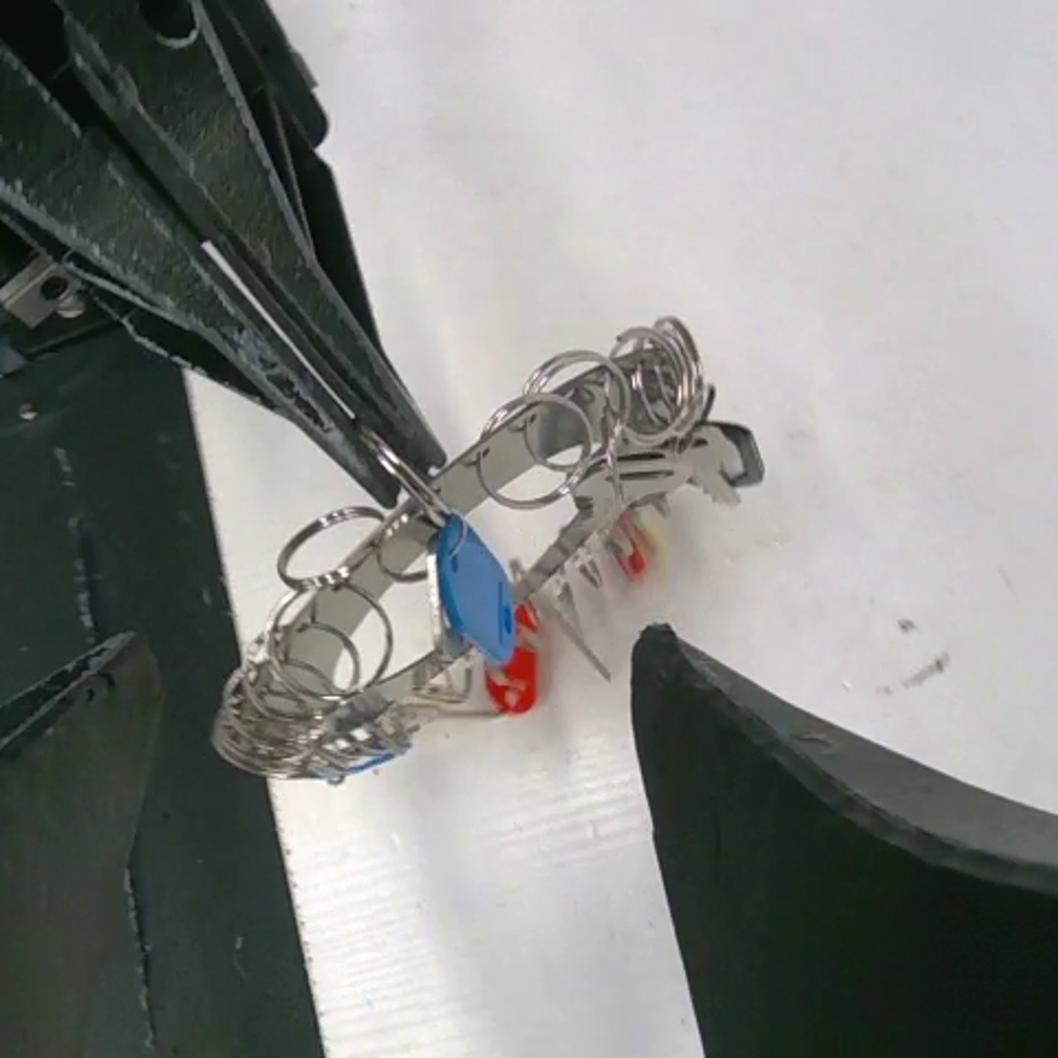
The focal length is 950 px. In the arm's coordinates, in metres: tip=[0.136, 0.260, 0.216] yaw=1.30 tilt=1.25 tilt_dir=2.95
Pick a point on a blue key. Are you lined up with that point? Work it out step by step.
Blue key: pixel (472, 583)
Where the gripper would land, going straight down: (538, 783)
Gap right in the image ≈ 0.009 m (measured parallel to the ground, though from here the point appears left of the landing spot)
Gap up in the image ≈ 0.018 m
Image right, in the arm's axes = (cos(yaw), sin(yaw)) = (cos(1.30), sin(1.30)) = (0.267, 0.964)
Image up, in the arm's axes = (-sin(yaw), cos(yaw)) = (-0.964, 0.267)
Move = gap right × image right + gap up × image up = 0.009 × (0.267, 0.964) + 0.018 × (-0.964, 0.267) = (-0.015, 0.013) m
Target = tip + move = (0.136, 0.260) + (-0.015, 0.013) = (0.121, 0.273) m
Distance to move = √((-0.015)² + 0.013²) = 0.01985 m
Lined up (within 0.02 m)? 0.01985 < 0.02, so yes
